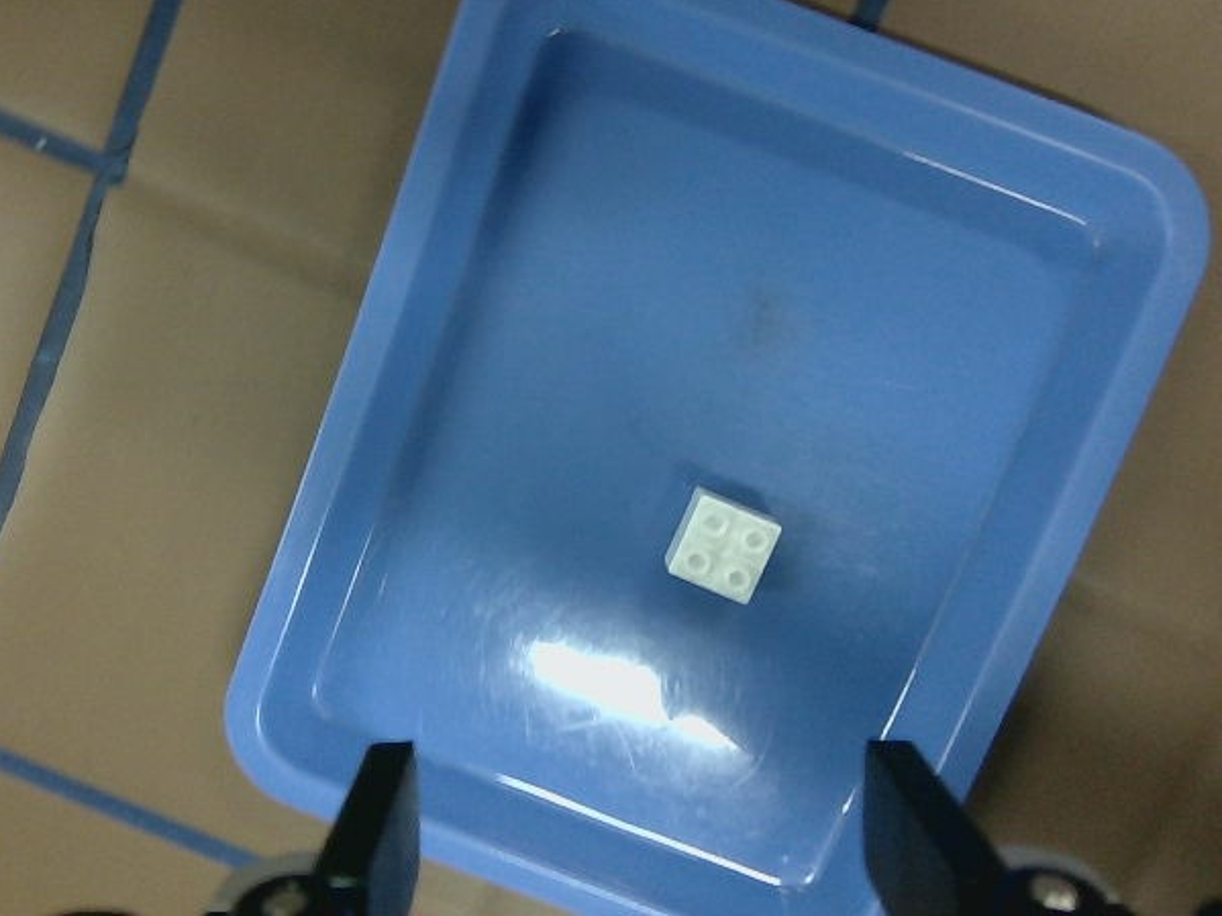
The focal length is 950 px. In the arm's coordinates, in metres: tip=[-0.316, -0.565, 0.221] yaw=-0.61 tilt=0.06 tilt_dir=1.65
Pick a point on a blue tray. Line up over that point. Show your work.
Blue tray: at (729, 243)
Where the gripper would land: (630, 534)
Offset right in the picture: about 0.041 m
Offset up in the picture: about 0.114 m
Picture right, in the arm's axes = (cos(yaw), sin(yaw)) = (cos(-0.61), sin(-0.61)) = (0.820, -0.573)
Picture up, in the arm's axes = (-sin(yaw), cos(yaw)) = (0.573, 0.820)
Move = offset right * picture right + offset up * picture up = 0.041 * (0.820, -0.573) + 0.114 * (0.573, 0.820) = (0.099, 0.070) m
Target = tip + move = (-0.316, -0.565) + (0.099, 0.070) = (-0.217, -0.495) m
Length of the move = sqrt(0.099^2 + 0.070^2) = 0.121 m
Already lined up (within 0.02 m)? 0.121 >= 0.02, so no
